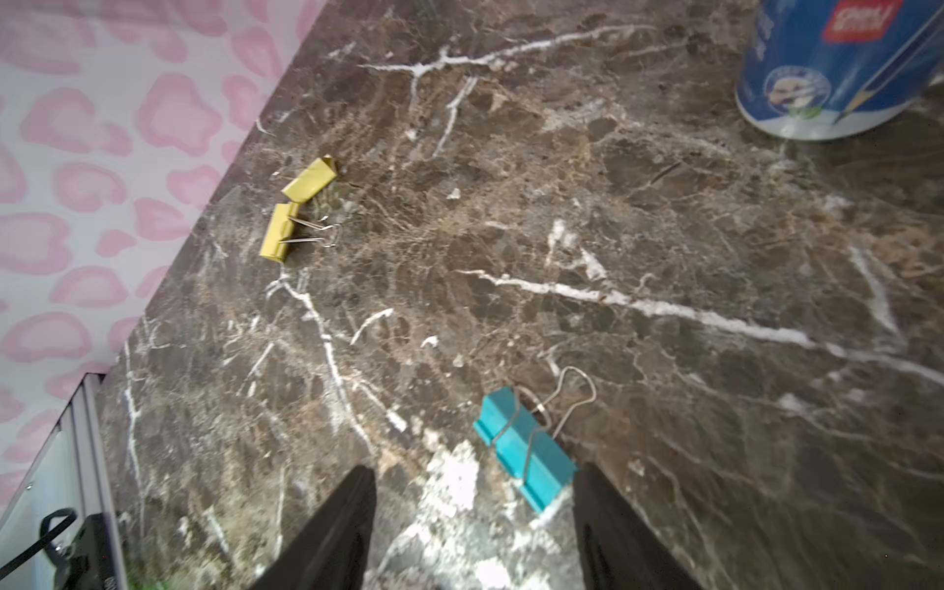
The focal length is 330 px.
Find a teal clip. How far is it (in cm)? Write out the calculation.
Position in the image: (532, 457)
Edge pixels: (501, 463), (596, 393)
Size in pixels = √((596 − 501)² + (463 − 393)²) = 118 px
True size ≈ 5.9 cm
Distance = focal length × true size ÷ size in pixels = 330 × 5.9 ÷ 118 = 16.5 cm
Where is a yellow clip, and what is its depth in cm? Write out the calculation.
Position in the image: (319, 173)
Edge pixels: (290, 199), (333, 162)
Size in pixels = √((333 − 290)² + (199 − 162)²) = 57 px
True size ≈ 5.2 cm
Distance = focal length × true size ÷ size in pixels = 330 × 5.2 ÷ 57 = 30.1 cm
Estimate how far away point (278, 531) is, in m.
0.230
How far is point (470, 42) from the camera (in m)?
0.285
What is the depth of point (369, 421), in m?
0.221
